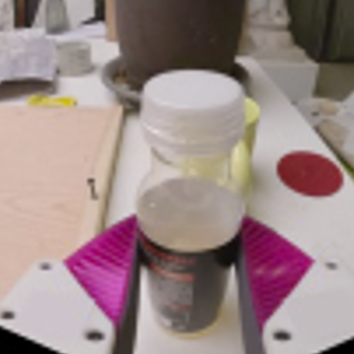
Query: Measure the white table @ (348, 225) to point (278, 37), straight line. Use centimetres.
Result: 207.9
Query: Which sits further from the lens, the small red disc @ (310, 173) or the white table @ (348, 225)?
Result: small red disc
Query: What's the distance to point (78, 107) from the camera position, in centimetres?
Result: 49.0
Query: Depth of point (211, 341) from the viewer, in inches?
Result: 8.4
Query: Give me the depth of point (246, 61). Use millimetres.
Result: 707
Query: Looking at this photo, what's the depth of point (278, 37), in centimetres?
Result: 199.1
